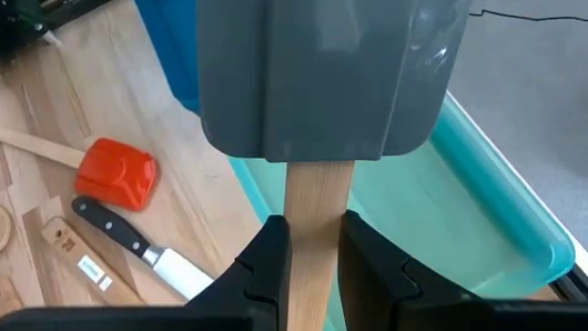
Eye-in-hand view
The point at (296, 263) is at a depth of 10.8 cm.
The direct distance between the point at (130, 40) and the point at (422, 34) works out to 44.0 cm.
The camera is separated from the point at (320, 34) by 7.6 cm.
